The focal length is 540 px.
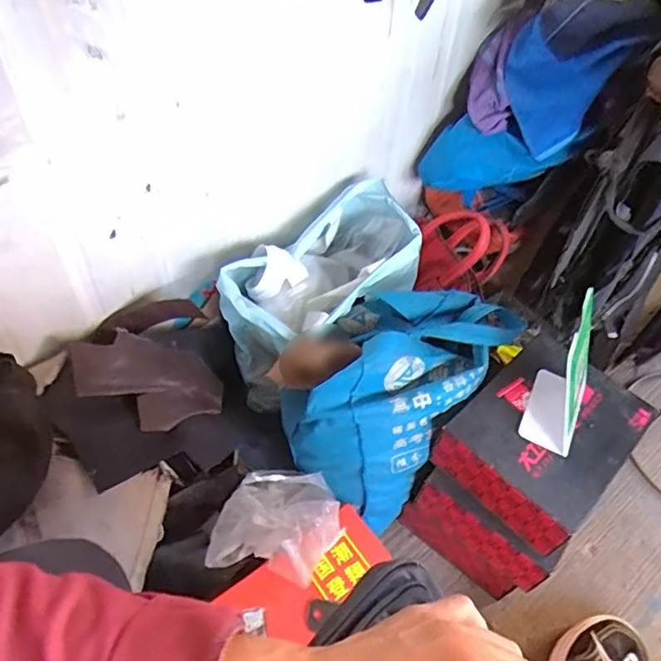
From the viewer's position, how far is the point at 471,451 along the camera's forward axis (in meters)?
0.59

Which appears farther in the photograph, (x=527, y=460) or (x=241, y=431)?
(x=241, y=431)

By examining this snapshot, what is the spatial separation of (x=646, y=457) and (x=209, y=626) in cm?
80.9

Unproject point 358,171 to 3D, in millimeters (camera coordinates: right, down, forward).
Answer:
(42, -241, 823)

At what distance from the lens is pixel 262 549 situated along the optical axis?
588mm

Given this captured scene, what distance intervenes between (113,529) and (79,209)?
1.094 ft

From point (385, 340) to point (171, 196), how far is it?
316 millimetres

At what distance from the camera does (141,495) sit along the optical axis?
0.60m

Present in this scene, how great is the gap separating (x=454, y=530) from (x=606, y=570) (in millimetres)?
250

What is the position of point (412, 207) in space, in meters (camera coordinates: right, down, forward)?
(0.141, -0.209, 0.926)

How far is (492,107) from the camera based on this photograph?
715 mm

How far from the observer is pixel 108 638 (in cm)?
25.9

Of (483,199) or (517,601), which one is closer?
(517,601)

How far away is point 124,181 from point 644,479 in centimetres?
83.6

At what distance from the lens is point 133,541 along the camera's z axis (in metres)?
0.59

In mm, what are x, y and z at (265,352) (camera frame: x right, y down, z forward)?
(-91, 31, 756)

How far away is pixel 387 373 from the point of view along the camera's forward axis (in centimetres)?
60.0

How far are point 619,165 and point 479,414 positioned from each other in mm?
319

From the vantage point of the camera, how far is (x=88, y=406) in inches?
22.83

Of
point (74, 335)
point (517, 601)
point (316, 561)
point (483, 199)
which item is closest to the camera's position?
point (316, 561)

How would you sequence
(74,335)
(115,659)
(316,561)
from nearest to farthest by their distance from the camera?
1. (115,659)
2. (316,561)
3. (74,335)

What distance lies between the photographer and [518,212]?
793 mm
